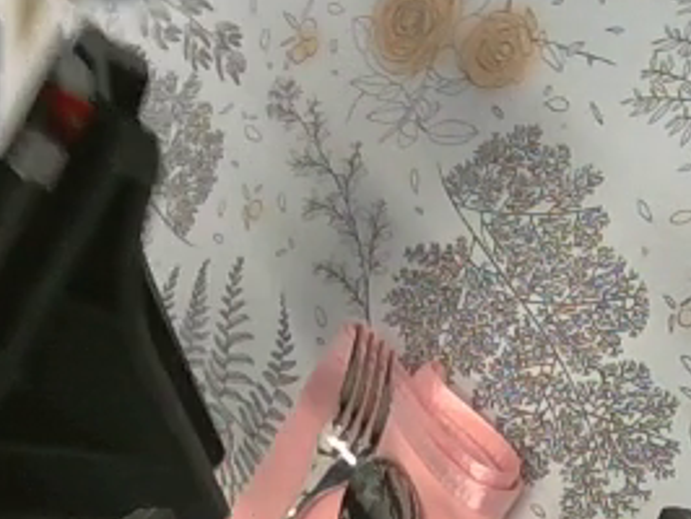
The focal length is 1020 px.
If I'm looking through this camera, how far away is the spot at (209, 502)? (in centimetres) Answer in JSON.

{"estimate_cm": 26.8}

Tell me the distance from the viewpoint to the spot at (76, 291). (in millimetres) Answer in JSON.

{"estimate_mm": 224}

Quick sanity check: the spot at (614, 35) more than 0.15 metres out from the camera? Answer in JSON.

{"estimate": true}

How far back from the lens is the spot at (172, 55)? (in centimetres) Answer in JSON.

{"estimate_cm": 46.4}

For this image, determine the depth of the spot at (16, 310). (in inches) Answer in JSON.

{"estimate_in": 8.5}

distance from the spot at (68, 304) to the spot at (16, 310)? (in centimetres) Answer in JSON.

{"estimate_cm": 1.2}

